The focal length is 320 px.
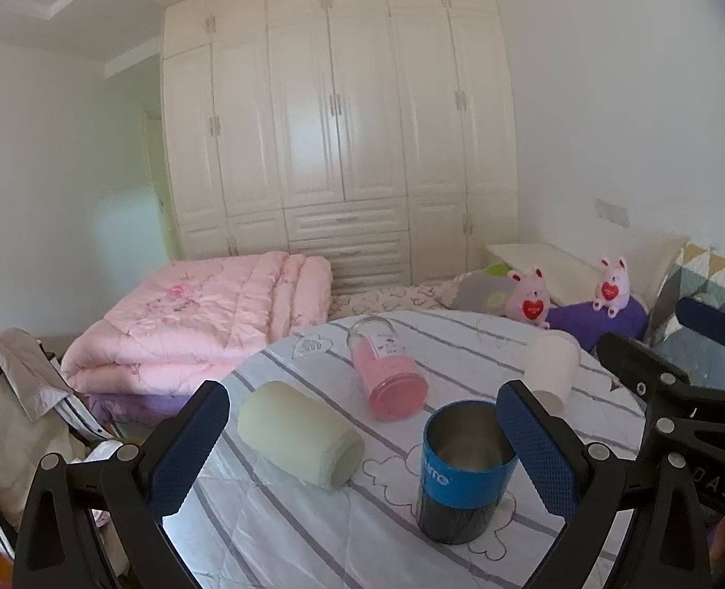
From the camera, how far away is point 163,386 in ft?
2.73

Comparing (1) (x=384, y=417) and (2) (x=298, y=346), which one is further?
(2) (x=298, y=346)

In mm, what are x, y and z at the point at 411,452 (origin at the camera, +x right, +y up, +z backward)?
(48, -154, -288)

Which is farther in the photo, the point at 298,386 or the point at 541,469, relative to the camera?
the point at 298,386

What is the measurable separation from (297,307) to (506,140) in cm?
170.3

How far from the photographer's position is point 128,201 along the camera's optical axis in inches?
98.02

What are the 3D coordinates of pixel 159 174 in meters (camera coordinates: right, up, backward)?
(-2.174, 1.281, -2.816)

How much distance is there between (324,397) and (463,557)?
245 mm

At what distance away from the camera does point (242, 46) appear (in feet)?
4.95

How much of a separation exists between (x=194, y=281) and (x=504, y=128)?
6.597ft

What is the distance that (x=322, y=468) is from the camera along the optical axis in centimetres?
23.3

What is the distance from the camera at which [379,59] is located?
1608mm

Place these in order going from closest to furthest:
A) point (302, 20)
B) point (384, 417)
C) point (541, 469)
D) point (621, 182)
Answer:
point (541, 469), point (384, 417), point (621, 182), point (302, 20)

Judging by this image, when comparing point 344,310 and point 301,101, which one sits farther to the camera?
point 301,101

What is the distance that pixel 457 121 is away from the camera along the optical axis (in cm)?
176.7

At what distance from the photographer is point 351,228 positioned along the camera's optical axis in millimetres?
2015

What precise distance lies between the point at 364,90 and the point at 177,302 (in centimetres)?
156.9

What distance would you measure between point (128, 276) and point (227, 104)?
1.91m

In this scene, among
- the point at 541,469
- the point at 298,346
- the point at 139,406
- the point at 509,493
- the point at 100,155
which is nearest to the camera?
the point at 541,469

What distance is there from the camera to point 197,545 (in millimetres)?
185

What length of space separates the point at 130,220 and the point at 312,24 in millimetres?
2427

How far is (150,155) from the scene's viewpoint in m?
2.70

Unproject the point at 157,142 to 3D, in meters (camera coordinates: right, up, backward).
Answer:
(-2.178, 1.602, -2.661)
